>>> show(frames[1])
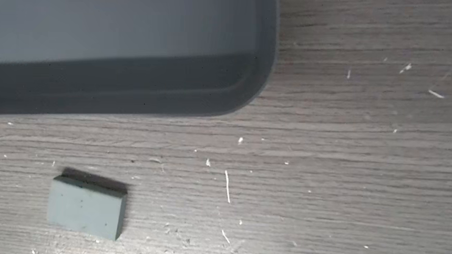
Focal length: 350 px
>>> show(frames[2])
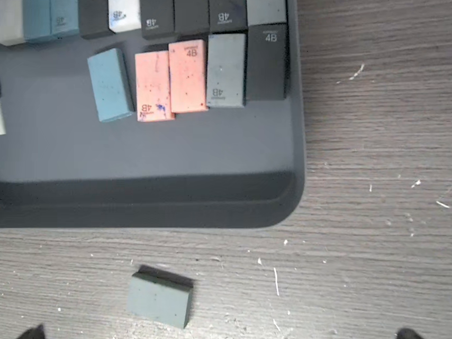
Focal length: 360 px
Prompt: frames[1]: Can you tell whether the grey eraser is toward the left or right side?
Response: left

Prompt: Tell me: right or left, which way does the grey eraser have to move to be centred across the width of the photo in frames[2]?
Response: right

